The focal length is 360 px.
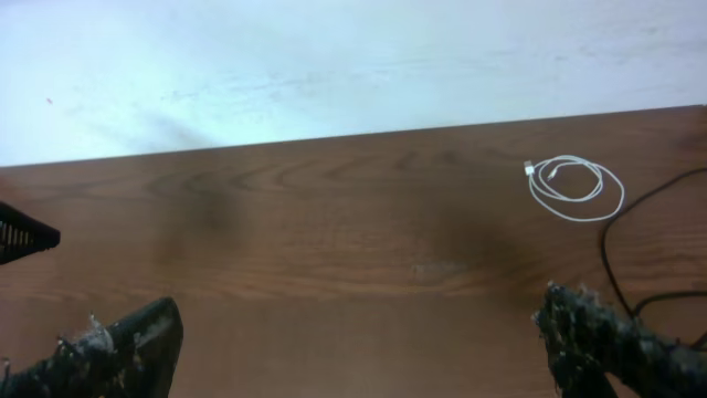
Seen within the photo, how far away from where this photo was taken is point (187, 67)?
25.57 inches

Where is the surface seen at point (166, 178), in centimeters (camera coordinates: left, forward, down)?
(39.6, 76.9, -4.0)

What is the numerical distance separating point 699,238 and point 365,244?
484 millimetres

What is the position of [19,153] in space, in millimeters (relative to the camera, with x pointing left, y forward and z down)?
(808, 867, -108)

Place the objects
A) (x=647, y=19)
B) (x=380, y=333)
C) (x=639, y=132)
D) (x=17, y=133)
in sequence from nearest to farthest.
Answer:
(x=380, y=333) < (x=647, y=19) < (x=639, y=132) < (x=17, y=133)

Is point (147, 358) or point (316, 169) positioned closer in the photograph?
point (147, 358)

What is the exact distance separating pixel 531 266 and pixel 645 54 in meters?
0.41

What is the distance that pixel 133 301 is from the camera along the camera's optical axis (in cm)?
59.9

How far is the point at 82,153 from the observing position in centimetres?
85.2

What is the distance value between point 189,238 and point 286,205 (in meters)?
0.19

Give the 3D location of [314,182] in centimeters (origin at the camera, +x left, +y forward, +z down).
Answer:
(6.9, 69.3, -2.8)

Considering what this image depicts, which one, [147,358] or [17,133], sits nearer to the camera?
[147,358]

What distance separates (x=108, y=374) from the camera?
0.07 metres

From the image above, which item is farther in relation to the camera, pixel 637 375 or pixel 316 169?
pixel 316 169

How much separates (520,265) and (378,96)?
0.38 meters

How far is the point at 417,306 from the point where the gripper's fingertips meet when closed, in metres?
0.45

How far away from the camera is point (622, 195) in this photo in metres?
0.57

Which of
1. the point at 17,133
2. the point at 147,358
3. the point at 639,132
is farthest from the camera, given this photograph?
the point at 17,133

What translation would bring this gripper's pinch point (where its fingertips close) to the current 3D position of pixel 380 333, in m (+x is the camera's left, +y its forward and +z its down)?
(-0.043, 0.408, 0.156)

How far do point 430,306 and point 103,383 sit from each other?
48.9 centimetres

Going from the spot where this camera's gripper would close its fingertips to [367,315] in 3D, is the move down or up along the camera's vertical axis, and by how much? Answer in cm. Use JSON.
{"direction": "down", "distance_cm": 13.7}

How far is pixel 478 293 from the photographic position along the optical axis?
0.51 metres

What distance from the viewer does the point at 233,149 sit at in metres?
0.79

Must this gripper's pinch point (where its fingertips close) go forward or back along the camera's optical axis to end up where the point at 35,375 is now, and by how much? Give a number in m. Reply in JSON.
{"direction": "back", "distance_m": 0.035}

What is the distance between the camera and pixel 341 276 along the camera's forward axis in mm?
565

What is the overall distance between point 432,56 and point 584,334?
0.60m

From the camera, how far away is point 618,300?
1.569 feet
